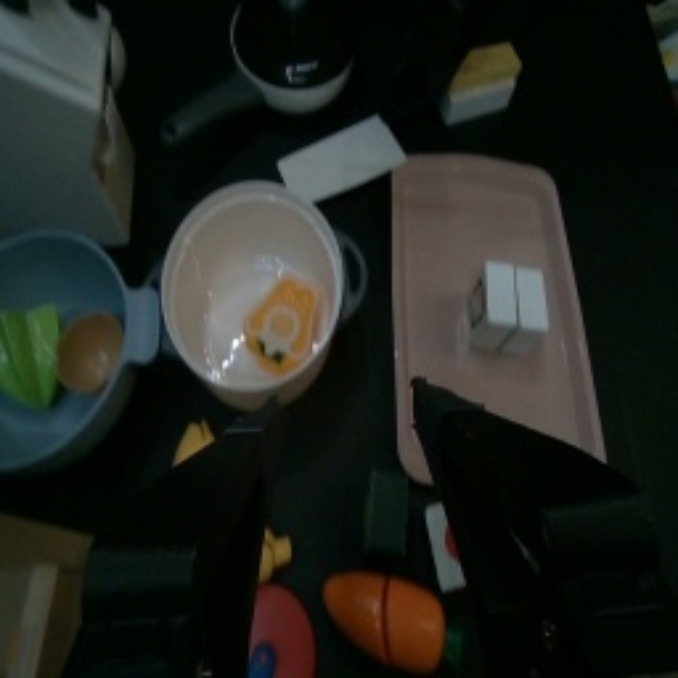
Query: Next: the cleaver at [340, 160] or the point at [369, 621], which is closer to the camera?
Result: the point at [369, 621]
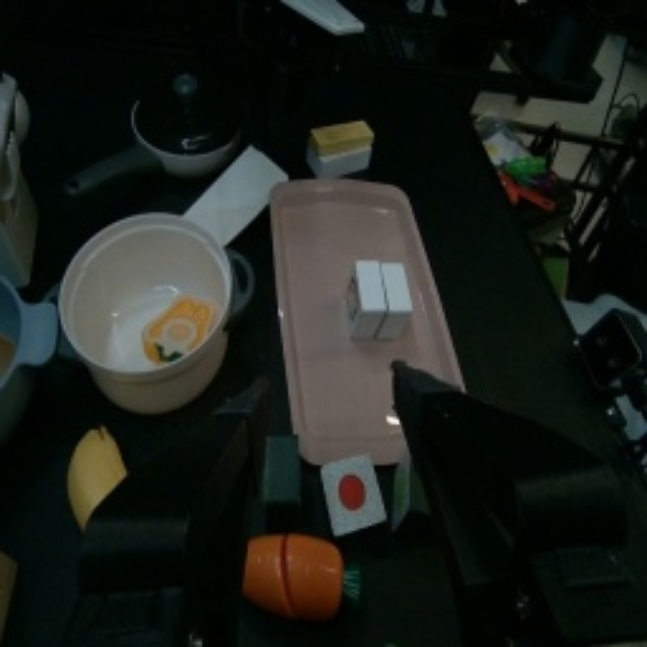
Query: Next: the point at [350, 557] or the carrot at [302, 574], which is closer to the camera?
Result: the carrot at [302, 574]
